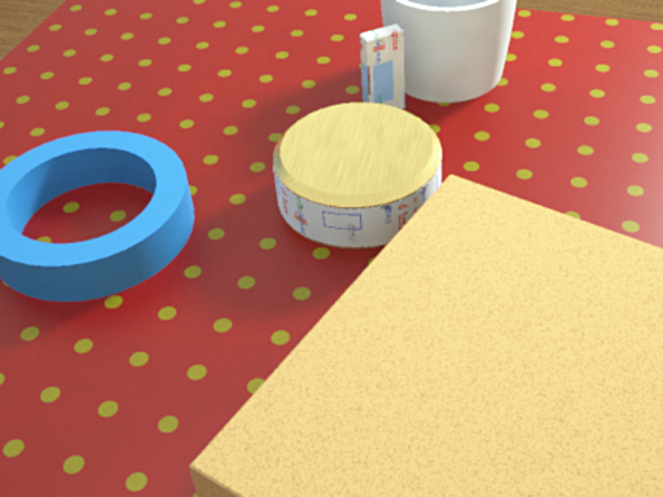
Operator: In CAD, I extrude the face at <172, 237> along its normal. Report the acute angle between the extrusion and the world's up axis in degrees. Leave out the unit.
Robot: 90
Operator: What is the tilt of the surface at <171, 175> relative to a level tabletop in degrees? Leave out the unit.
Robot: 0
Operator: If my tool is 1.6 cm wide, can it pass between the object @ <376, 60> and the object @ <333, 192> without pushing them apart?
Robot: Yes.
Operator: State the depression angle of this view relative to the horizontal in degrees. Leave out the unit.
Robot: 43
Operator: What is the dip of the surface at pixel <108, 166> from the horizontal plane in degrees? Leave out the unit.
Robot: 90
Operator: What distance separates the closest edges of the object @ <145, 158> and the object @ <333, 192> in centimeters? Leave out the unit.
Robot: 4.5
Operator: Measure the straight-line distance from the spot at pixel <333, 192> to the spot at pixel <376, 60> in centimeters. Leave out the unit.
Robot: 11.2
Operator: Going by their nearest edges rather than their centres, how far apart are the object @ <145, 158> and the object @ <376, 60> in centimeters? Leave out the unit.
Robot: 11.7
